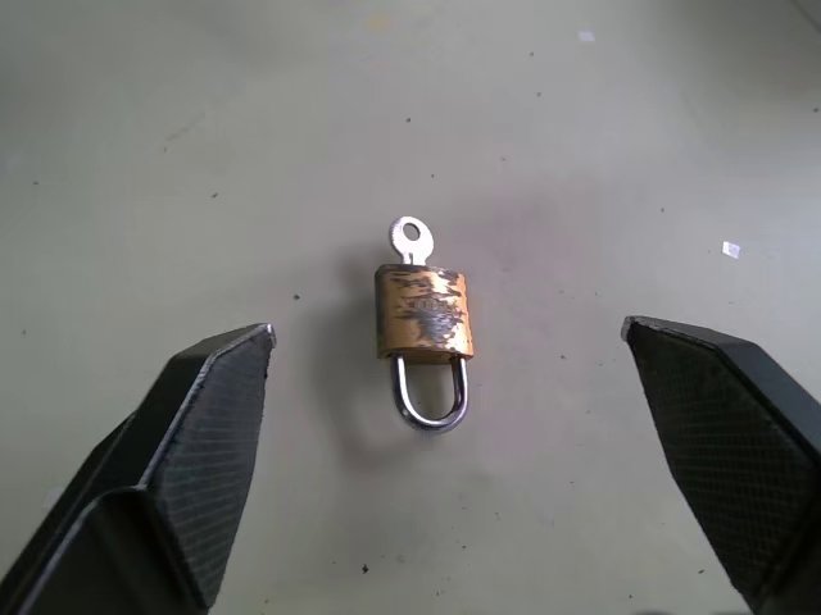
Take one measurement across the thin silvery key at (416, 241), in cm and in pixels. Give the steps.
Actual size ≈ 1.2 cm
Opposite edges: (390, 241), (432, 241)
Size in the image = 432 - 390 = 42 px
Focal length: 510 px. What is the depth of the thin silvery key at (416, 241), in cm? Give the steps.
Depth = focal length × actual size / size in the image = 510 × 1.2 / 42 = 14.6 cm
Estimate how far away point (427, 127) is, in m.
0.154
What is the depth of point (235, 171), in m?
0.140
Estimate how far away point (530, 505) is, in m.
0.112
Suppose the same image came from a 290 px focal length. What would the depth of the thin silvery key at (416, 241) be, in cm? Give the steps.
Depth = focal length × actual size / size in the image = 290 × 1.2 / 42 = 8.3 cm
